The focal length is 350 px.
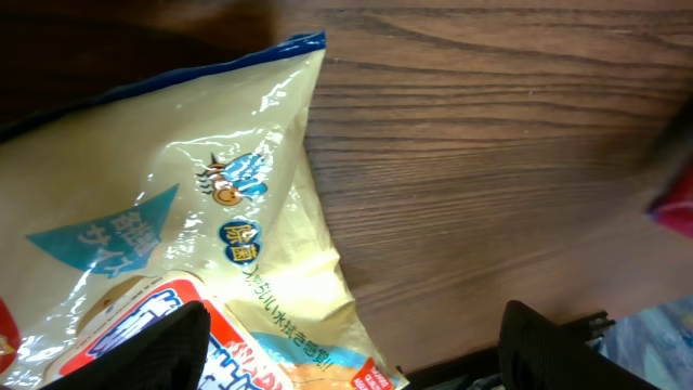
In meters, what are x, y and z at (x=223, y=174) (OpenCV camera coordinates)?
(-0.035, -0.006, 0.100)

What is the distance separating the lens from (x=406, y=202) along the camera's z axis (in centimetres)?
17.7

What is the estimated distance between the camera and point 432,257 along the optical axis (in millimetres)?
225

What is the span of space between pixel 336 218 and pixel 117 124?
0.101m

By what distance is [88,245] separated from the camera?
96 mm

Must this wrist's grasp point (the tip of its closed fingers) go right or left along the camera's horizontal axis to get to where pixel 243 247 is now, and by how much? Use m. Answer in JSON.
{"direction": "left", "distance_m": 0.035}

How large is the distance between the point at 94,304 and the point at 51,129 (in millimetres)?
54

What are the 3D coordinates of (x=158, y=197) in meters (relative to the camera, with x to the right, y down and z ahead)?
(-0.052, 0.000, 0.097)

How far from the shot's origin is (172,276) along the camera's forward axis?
11.4 centimetres

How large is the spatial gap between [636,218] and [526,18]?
25.6 centimetres

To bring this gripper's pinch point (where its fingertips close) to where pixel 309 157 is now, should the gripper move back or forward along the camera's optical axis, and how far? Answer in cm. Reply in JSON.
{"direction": "forward", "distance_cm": 4.3}

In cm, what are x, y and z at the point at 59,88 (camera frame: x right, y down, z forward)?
(-7.9, -2.9, 9.5)

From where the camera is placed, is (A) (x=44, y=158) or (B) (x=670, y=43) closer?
(A) (x=44, y=158)

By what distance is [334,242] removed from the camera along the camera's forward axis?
0.180 metres

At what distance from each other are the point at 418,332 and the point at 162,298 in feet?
0.809

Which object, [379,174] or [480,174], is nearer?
[379,174]

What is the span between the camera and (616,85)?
168 mm

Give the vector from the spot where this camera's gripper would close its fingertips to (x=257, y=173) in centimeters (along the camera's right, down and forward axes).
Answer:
(-2.6, -4.0, 0.9)

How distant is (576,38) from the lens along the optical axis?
140 millimetres

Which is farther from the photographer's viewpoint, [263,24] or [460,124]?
[460,124]

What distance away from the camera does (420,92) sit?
134mm

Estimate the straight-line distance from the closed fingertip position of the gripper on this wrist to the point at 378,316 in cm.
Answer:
17.7

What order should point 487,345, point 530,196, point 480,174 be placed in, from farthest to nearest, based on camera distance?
point 487,345
point 530,196
point 480,174

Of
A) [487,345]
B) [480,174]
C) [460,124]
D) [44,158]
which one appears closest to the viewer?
[44,158]

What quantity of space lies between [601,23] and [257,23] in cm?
13.4

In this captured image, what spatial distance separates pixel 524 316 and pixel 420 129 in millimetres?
83

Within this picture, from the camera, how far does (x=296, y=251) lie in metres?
0.149
